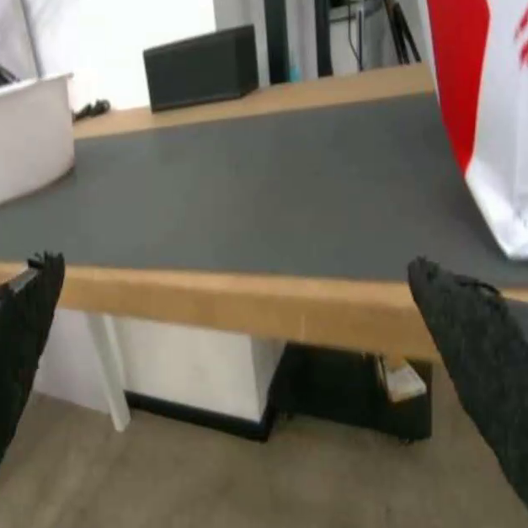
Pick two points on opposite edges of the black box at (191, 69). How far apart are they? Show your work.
True size: about 22.3 cm
Opposite edges: (147, 77), (256, 59)
Apparent size = sqrt((256 - 147)^2 + (77 - 59)^2) = 110 px
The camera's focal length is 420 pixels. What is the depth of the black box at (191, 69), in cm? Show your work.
Depth = focal length * true size / apparent size = 420 * 22.3 / 110 = 85.1 cm
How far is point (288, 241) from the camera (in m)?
0.287
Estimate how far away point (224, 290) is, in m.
0.259
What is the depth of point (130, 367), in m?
1.403
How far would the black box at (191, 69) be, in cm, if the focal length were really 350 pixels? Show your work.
Depth = focal length * true size / apparent size = 350 * 22.3 / 110 = 71.0 cm
